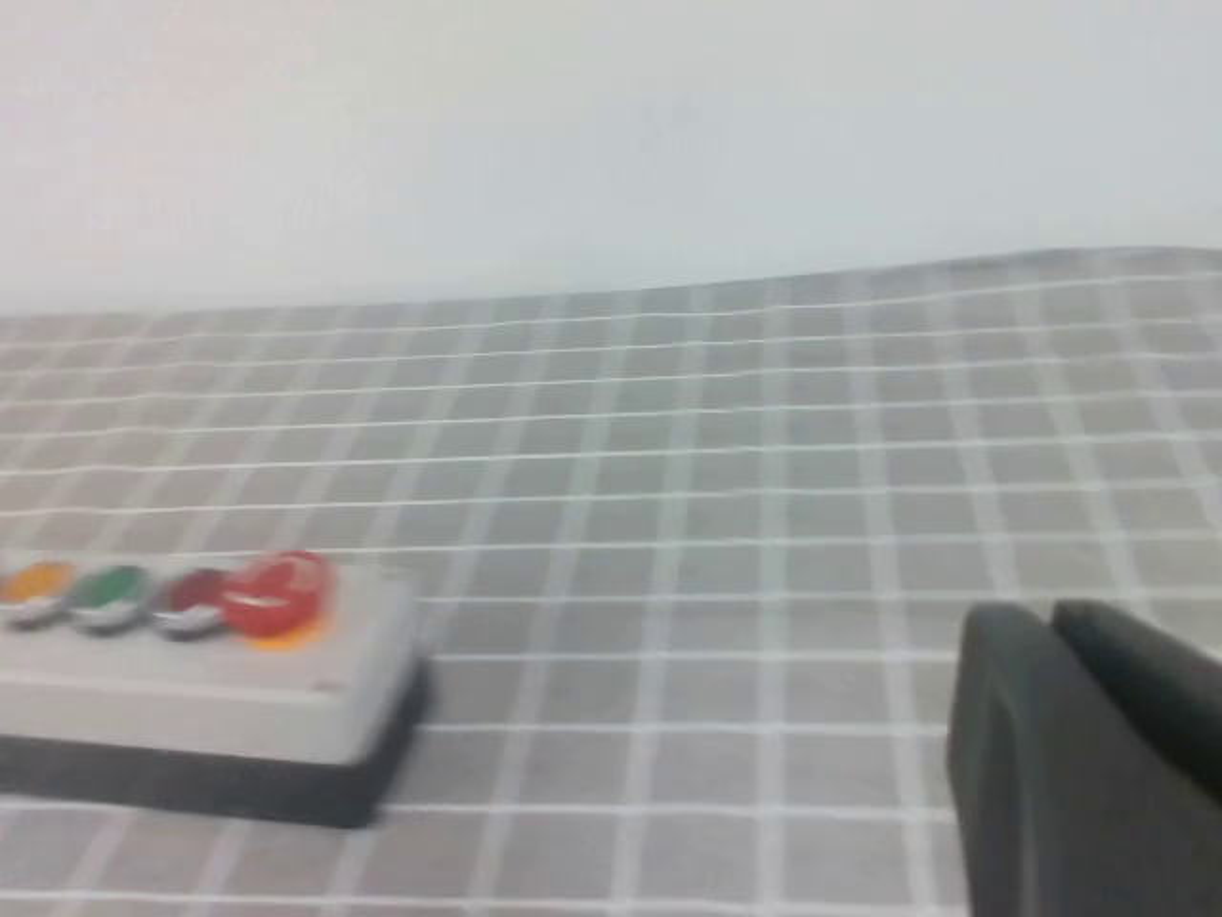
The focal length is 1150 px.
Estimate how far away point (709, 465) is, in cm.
53.1
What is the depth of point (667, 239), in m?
0.659
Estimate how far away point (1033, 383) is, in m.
0.550
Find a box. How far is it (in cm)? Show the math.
Position in the image: (210, 698)
Edges: (214, 813), (216, 569)
Span in the image = sqrt((216 - 214)^2 + (813 - 569)^2) = 244 px
Real span: about 8.4 cm
Distance from the camera = focal length * real span / span in the image = 1150 * 8.4 / 244 = 39.6 cm
